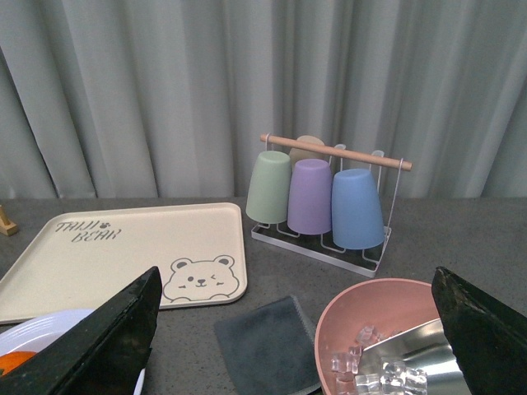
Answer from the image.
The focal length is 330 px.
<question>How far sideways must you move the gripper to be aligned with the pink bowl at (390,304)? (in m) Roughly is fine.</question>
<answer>0.14 m right, roughly.</answer>
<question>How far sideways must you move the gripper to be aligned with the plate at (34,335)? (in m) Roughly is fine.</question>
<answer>0.30 m left, roughly.</answer>
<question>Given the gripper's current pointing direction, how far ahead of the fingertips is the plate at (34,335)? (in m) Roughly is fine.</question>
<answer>0.19 m forward.</answer>
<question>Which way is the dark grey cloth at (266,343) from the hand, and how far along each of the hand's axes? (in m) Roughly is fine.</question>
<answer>0.01 m left, 0.29 m down and 0.19 m forward from the fingertips.</answer>
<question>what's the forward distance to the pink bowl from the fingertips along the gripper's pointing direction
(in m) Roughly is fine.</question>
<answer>Close to 0.20 m.</answer>
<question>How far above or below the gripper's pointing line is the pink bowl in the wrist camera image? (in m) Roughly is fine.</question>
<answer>Target offset 0.23 m down.</answer>
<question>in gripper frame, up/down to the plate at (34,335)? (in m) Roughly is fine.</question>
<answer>A correction of 0.28 m down.</answer>
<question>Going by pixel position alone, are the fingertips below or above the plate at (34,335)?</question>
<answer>In the shot, the fingertips are above the plate at (34,335).</answer>
